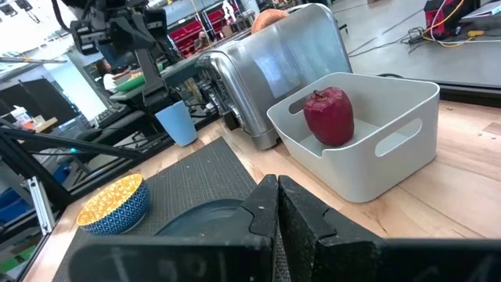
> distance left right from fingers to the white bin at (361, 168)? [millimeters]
93 millimeters to the right
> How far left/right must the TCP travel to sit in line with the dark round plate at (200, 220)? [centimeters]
8.3 centimeters to the left
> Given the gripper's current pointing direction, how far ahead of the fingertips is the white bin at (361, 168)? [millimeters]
123 millimeters
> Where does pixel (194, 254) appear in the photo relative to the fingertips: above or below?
below
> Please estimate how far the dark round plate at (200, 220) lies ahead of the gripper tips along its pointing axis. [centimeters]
18.9 centimeters
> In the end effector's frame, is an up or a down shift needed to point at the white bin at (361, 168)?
down
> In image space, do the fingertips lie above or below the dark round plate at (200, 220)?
above
